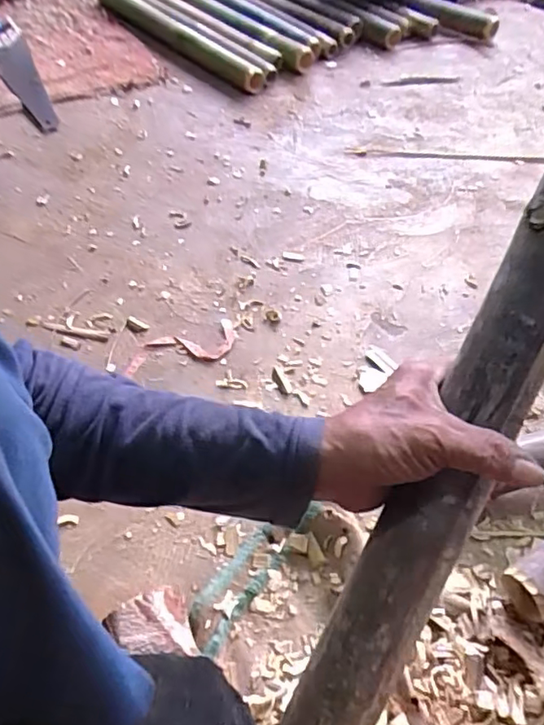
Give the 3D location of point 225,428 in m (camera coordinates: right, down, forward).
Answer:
(-0.030, 0.042, 0.359)

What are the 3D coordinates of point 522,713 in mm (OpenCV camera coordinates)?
(218, 304, 503)

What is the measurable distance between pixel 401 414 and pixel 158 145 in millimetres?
904

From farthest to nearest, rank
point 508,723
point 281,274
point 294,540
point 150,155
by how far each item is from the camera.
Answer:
point 150,155, point 281,274, point 294,540, point 508,723

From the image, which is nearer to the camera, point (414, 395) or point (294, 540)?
point (414, 395)

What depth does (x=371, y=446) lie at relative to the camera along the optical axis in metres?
0.337

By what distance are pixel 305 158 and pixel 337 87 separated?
28.3 centimetres

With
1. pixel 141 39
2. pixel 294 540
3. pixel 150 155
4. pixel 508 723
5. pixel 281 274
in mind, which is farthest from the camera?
pixel 141 39

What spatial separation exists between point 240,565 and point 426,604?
0.282 meters

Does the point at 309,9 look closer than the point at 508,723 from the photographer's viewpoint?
No

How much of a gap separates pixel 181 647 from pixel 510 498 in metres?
0.389

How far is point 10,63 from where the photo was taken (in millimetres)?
1203

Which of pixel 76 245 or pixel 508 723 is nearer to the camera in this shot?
pixel 508 723

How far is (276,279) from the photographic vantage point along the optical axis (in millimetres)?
865

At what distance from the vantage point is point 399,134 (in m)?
1.114

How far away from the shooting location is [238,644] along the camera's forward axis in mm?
550

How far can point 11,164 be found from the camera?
1.022 metres

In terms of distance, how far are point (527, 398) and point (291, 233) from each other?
632 mm

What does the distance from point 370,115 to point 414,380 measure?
3.130ft

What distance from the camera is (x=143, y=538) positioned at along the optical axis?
2.035 feet

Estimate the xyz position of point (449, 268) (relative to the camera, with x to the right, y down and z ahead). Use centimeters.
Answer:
(28.0, -14.8, 87.7)

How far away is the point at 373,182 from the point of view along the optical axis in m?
1.008

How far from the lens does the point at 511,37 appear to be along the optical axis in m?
1.343
